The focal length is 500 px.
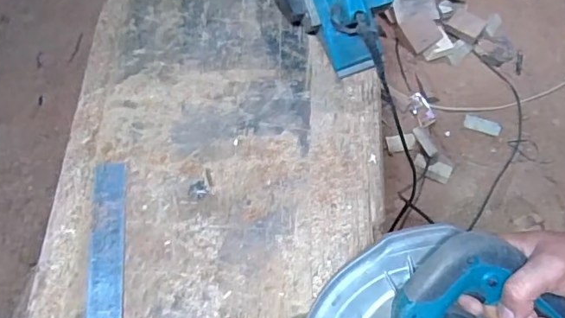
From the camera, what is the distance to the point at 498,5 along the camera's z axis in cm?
169.9

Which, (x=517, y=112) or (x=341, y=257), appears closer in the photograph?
(x=341, y=257)

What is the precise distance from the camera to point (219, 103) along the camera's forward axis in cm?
72.6

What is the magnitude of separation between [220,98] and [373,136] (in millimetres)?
221

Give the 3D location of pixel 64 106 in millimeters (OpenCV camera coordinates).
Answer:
(-677, -165, 1754)

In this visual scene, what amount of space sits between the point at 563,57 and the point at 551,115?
0.974ft

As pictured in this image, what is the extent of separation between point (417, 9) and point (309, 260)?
1.20m

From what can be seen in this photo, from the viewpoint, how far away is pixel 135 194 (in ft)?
2.21

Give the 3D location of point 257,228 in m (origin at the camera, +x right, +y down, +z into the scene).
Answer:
(-0.029, 0.088, 0.645)

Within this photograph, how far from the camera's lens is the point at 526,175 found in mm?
1332

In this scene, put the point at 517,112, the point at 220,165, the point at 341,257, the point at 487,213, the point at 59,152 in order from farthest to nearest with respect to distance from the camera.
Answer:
the point at 59,152
the point at 517,112
the point at 487,213
the point at 220,165
the point at 341,257

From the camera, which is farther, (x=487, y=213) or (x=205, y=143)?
(x=487, y=213)

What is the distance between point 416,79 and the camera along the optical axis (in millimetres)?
1493

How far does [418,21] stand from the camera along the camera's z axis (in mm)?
1562

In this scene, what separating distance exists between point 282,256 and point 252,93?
0.24 metres

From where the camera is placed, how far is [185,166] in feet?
2.26

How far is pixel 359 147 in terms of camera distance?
688 mm

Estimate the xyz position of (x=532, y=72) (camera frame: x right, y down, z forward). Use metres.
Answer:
(0.828, -0.290, 1.551)

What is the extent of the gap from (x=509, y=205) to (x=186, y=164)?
968 mm

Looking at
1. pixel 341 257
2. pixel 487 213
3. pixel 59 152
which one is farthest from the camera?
pixel 59 152

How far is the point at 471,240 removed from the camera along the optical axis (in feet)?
1.18

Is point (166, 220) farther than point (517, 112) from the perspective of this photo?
No

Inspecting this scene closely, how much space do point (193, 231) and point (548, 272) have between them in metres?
0.43
